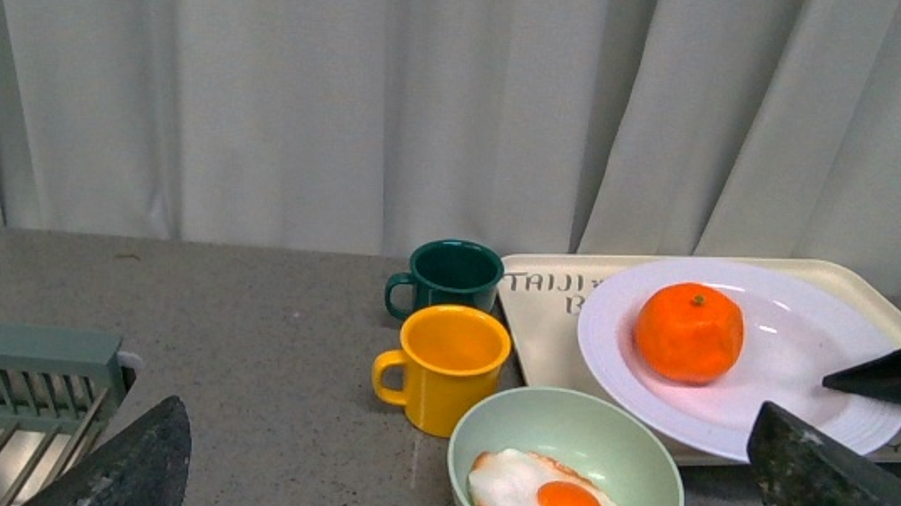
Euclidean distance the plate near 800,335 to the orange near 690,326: 0.114 metres
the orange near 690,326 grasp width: 0.075 metres
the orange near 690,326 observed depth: 0.490 metres
